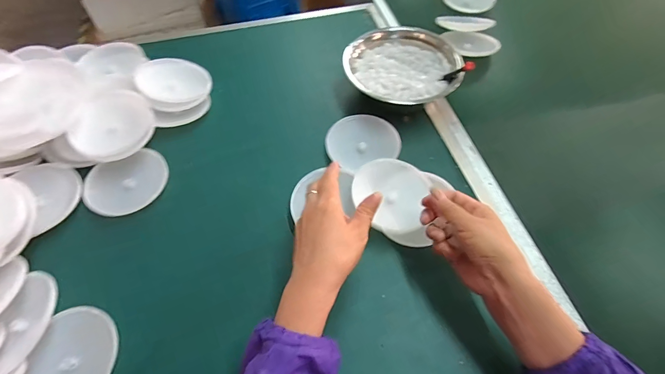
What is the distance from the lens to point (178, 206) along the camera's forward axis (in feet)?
1.66

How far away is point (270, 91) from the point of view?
61.0 cm

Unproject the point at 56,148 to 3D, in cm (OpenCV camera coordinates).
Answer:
(-40.8, -5.7, 49.6)

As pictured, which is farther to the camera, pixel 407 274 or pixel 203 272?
pixel 203 272

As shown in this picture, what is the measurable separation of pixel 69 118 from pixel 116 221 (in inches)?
6.50

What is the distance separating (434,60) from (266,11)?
1.46 metres

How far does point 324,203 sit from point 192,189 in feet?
0.90

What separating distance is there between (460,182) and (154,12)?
203.5 cm

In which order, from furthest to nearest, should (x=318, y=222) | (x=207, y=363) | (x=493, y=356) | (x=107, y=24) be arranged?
(x=107, y=24), (x=207, y=363), (x=493, y=356), (x=318, y=222)

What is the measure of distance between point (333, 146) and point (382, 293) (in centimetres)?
23.0

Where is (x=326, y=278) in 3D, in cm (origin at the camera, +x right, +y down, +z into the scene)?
(-0.6, 8.4, 30.8)

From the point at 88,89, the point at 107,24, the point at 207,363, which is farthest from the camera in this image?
the point at 107,24

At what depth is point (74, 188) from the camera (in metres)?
0.47

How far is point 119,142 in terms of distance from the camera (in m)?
0.49

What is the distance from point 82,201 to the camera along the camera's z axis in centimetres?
47.0

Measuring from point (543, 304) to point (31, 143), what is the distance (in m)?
0.64

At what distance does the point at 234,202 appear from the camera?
1.749 ft

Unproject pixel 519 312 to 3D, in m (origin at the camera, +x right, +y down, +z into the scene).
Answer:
(0.172, 0.116, 0.309)

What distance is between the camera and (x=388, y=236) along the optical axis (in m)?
0.45

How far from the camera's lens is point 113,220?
1.547ft

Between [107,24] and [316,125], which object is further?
[107,24]

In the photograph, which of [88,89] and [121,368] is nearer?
[121,368]

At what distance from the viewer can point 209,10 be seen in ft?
7.02
